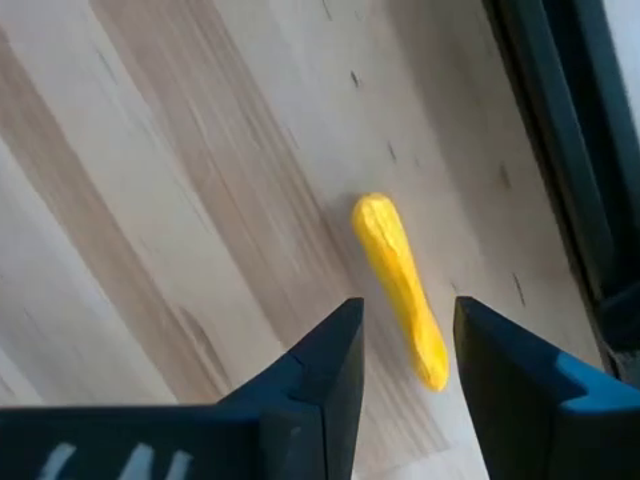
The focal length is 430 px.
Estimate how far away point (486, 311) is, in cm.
9.6
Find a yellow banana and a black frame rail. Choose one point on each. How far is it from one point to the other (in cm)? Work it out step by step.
Yellow banana: at (392, 267), depth ≈ 13.3 cm
Black frame rail: at (566, 174), depth ≈ 11.4 cm
Gap in the image plane ≈ 5.2 cm
Depth gap = 13.3 - 11.4 = 1.9 cm
Straight-line distance = sqrt(gap in the image plane^2 + depth gap^2) = sqrt(5.2^2 + 1.9^2) = 5.5 cm
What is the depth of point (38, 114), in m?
0.129
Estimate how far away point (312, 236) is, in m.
0.143
